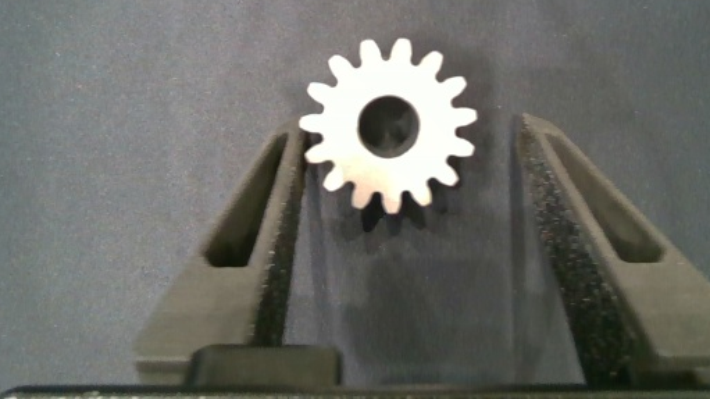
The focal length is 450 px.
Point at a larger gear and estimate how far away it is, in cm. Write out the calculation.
Position in the image: (385, 161)
Endpoints: (301, 118), (454, 131)
Size in pixels = sqrt((454 - 301)^2 + (131 - 118)^2) = 154 px
Physical size ≈ 3.7 cm
Depth = focal length * physical size / size in pixels = 450 * 3.7 / 154 = 10.8 cm
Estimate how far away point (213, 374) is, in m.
0.059
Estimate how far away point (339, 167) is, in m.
0.109
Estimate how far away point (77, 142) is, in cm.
13.2
